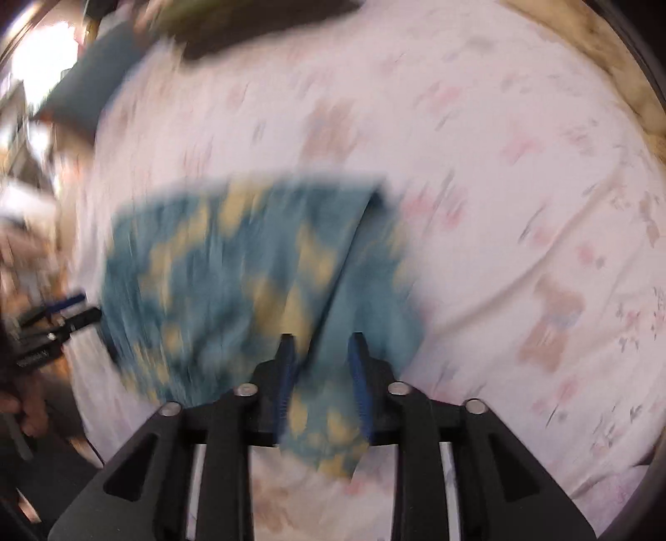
Distance to point (x=183, y=108) exceeds distance to point (x=378, y=297) by how much? A rough figure will do. 12 cm
Is point (x=399, y=281) further away from the camera than point (x=197, y=422)? Yes
depth from camera for point (x=369, y=102)
A rough figure will do. 19 cm
From the camera, how far is point (x=393, y=413)? A rough figure will do. 7 cm
What's the depth to point (x=251, y=424)? A rough figure will do. 7 cm
Measure how far point (x=378, y=297) and point (x=197, y=422) are from each other. A rough figure will do. 11 cm
Between point (x=369, y=102) and point (x=399, y=281), how far is it? A rough figure will do. 16 cm
Estimate the true distance between point (x=183, y=108) and point (x=251, y=424). A rough figure will do. 39 cm
